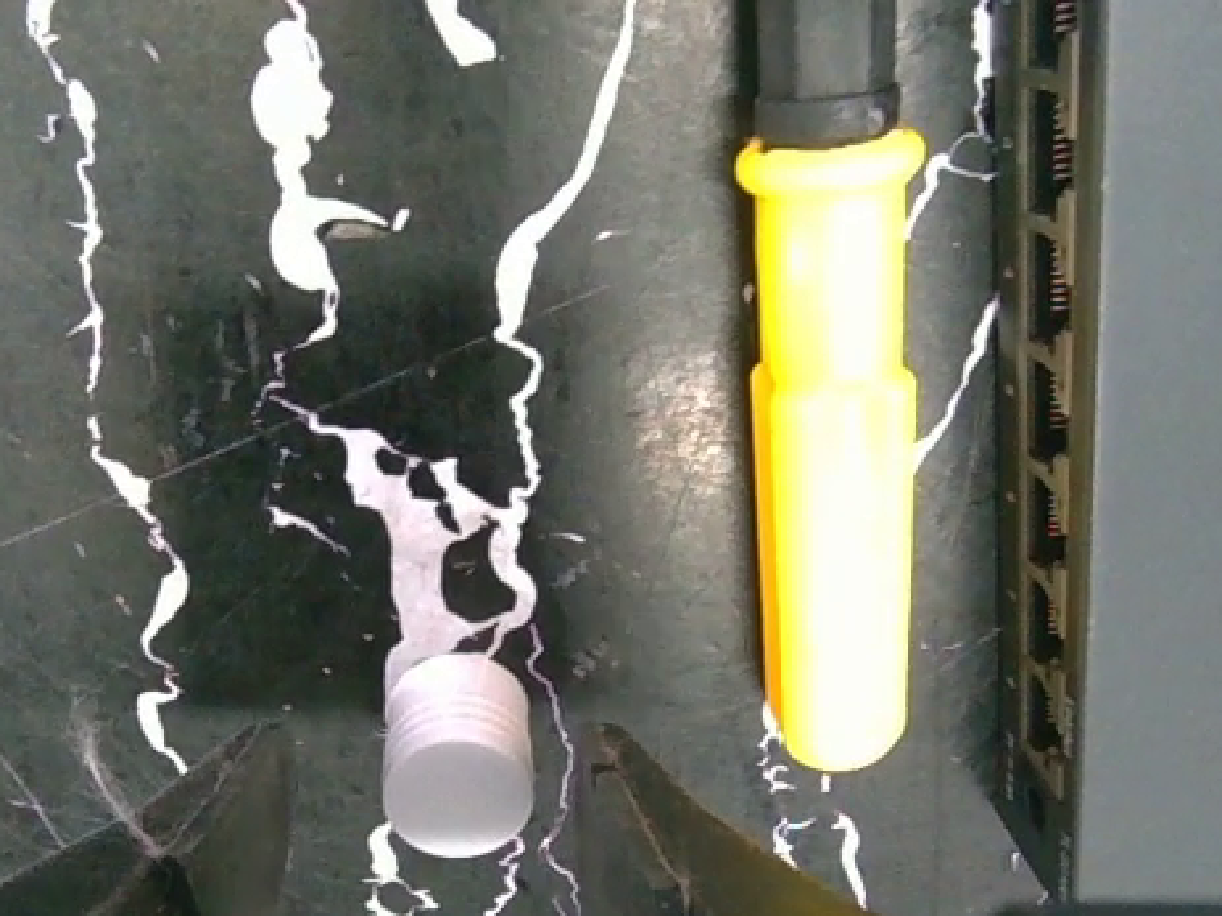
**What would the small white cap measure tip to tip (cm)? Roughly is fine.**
About 3 cm

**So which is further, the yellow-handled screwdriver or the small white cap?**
The small white cap

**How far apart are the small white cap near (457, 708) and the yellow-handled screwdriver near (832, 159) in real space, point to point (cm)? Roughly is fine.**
About 8 cm

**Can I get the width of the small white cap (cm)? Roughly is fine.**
About 2 cm

